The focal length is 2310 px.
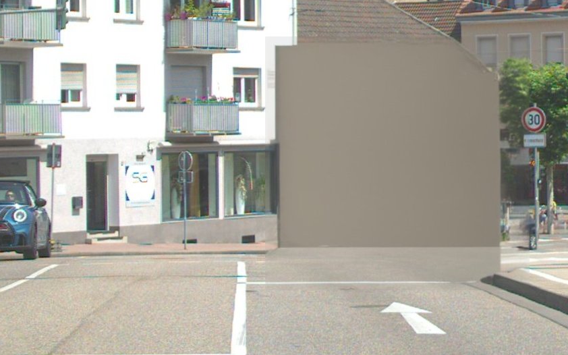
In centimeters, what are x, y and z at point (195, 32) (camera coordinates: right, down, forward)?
(-288, -472, 7606)

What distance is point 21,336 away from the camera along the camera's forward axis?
19669 mm

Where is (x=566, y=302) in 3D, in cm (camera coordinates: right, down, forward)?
(300, 132, 2442)

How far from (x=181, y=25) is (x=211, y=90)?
2.81m

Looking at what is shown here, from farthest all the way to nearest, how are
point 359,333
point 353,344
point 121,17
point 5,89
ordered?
point 121,17
point 5,89
point 359,333
point 353,344

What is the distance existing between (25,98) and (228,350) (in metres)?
52.6

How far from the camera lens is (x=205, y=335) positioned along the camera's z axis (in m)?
19.4

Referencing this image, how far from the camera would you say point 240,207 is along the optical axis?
259ft

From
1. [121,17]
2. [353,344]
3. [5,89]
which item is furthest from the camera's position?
[121,17]

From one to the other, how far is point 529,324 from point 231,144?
57.5 meters

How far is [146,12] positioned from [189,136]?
4.48 m

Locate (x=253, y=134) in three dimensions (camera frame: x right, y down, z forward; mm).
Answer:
(-1033, -1467, 79456)

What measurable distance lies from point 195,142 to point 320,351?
194 ft

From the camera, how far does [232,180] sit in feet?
259

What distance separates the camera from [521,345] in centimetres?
1841

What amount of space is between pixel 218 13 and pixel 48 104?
30.0 feet

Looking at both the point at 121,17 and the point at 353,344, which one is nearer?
the point at 353,344

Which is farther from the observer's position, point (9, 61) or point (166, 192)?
point (166, 192)

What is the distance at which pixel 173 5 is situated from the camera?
2983 inches

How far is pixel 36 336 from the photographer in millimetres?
19645

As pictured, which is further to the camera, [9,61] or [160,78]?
[160,78]

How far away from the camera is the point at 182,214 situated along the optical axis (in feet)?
250

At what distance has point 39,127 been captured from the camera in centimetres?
6865
